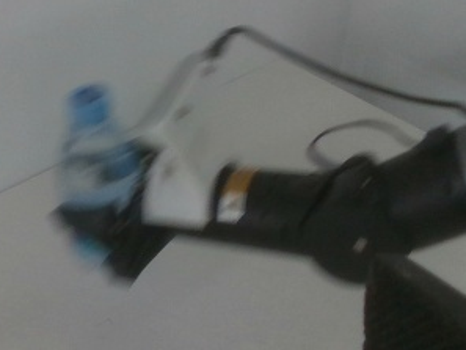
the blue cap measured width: 3 cm
